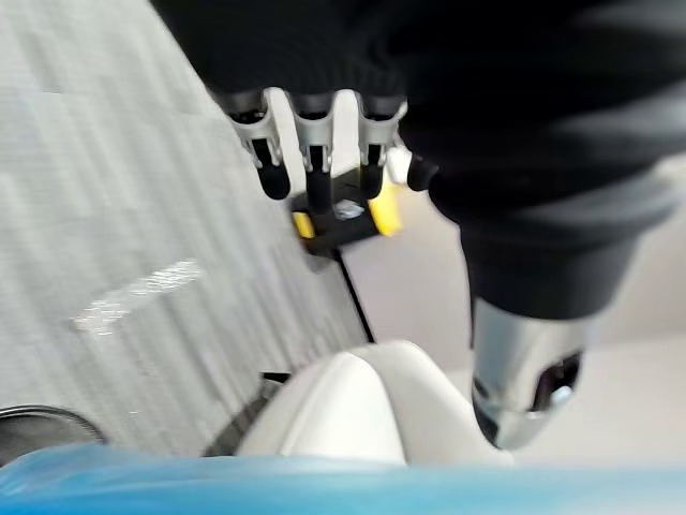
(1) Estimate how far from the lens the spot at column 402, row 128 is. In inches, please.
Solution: ~2.5 inches
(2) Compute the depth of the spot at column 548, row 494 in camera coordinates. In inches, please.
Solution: ~5.0 inches
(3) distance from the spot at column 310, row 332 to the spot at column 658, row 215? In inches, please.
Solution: ~49.7 inches
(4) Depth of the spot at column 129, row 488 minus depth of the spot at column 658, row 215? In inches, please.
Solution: ~2.4 inches
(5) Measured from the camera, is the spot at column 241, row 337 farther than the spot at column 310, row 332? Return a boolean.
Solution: False
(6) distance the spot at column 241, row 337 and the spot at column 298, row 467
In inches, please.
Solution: ~33.8 inches
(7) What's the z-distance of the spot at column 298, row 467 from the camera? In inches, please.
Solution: ~5.8 inches
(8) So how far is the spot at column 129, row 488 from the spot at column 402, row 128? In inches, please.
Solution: ~6.5 inches
